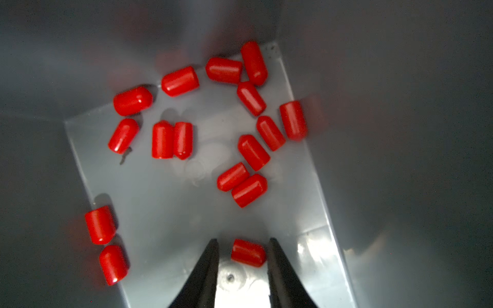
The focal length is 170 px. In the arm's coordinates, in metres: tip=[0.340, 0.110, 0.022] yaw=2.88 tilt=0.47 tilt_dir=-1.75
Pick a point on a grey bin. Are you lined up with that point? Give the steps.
Grey bin: at (332, 199)
Spot straight below the gripper: (245, 248)
Offset right in the image ≈ 0.046 m
Offset up in the image ≈ 0.028 m
Image right, in the arm's axes = (cos(yaw), sin(yaw)) = (cos(2.88), sin(2.88)) = (-0.966, 0.259)
Image up, in the arm's axes = (-sin(yaw), cos(yaw)) = (-0.259, -0.966)
Move = offset right × image right + offset up × image up = 0.046 × (-0.966, 0.259) + 0.028 × (-0.259, -0.966) = (-0.052, -0.015) m
New position = tip + move = (0.340, 0.110) + (-0.052, -0.015) = (0.288, 0.095) m
Length of the move = √((-0.052)² + (-0.015)²) = 0.054 m
Lined up (within 0.02 m)? 0.054 ≥ 0.02, so no
